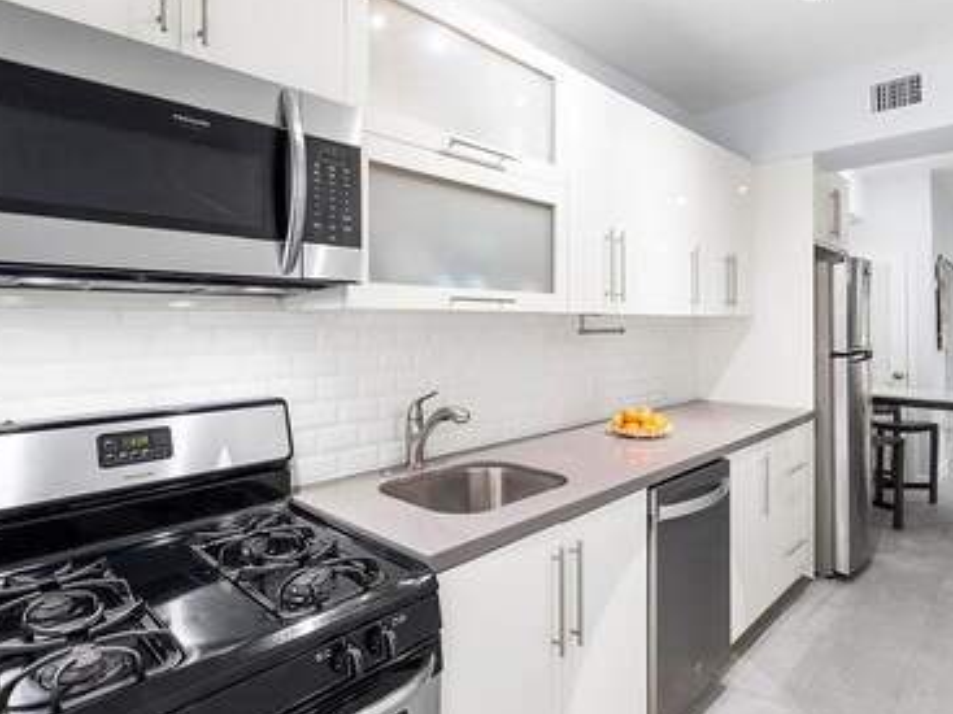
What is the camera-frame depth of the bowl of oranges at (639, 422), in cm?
255.8
